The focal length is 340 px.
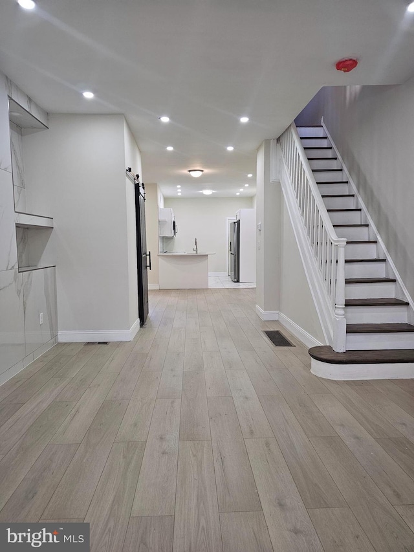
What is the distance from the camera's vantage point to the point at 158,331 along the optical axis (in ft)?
15.6

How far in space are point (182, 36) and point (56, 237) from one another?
264cm

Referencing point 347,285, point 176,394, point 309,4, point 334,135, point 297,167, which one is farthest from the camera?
point 334,135

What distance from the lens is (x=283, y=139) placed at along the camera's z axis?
492 centimetres

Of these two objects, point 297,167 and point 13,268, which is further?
point 297,167

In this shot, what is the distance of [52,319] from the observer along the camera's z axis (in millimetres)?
4094

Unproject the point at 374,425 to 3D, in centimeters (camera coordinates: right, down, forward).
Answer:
(110, 98, 225)

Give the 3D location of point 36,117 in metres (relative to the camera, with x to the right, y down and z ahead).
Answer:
(-1.83, -1.71, 3.69)

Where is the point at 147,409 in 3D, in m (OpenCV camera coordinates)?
(-0.44, 0.97, 2.51)

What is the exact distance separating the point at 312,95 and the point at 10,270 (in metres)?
3.44

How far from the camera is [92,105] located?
3742 millimetres

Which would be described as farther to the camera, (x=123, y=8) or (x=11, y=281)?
(x=11, y=281)

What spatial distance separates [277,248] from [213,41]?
126 inches

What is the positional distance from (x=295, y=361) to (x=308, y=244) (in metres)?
1.32

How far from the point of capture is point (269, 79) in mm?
3180

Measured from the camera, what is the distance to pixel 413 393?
2.73 metres

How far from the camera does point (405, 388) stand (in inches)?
111

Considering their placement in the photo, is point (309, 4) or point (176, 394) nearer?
point (309, 4)

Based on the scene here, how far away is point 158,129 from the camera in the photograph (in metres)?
4.53

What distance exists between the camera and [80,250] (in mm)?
4172

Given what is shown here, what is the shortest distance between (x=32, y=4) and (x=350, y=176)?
4.05 meters

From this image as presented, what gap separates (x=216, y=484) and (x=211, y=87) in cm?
330

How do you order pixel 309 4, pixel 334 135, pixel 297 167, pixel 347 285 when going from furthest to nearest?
pixel 334 135 → pixel 297 167 → pixel 347 285 → pixel 309 4
